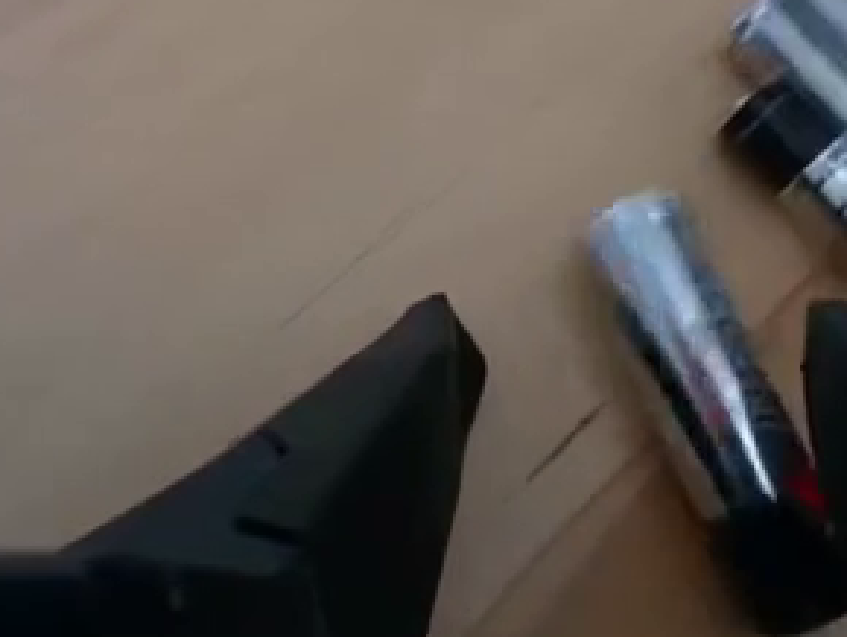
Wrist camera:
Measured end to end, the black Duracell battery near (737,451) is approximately 4.8 centimeters.
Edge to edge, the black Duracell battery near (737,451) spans 1.2 centimeters.
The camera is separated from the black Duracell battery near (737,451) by 9.5 centimeters.
